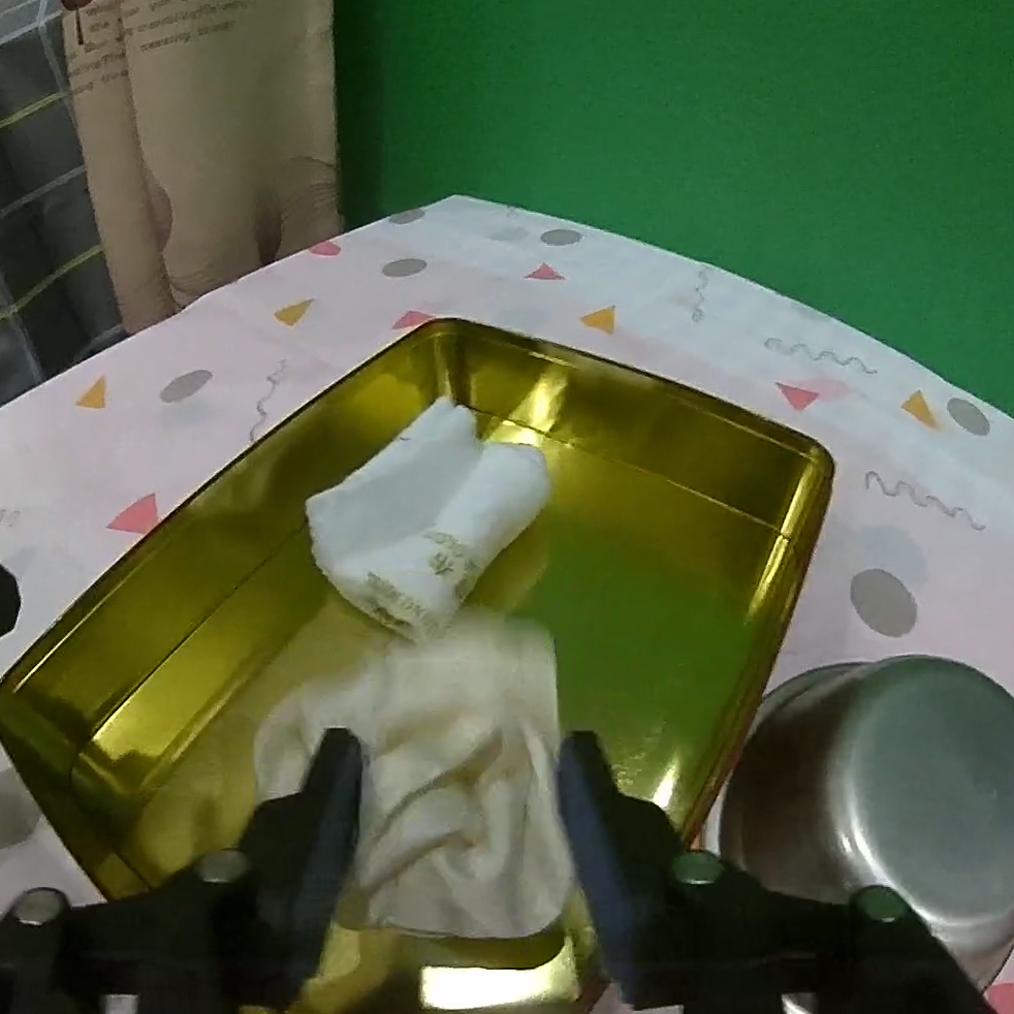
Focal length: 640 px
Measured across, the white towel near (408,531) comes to 7.2 centimeters.
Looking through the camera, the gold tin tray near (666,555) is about 22.4 centimeters away.
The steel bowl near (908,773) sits 12.4 centimeters from the camera.
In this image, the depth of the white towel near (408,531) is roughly 20.7 centimeters.
